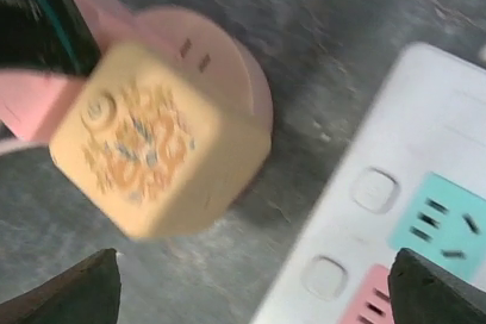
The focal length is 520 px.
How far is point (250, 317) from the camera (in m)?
0.258
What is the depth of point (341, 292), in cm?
21.2
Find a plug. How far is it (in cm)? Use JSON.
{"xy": [159, 148], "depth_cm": 17.5}
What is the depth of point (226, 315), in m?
0.262
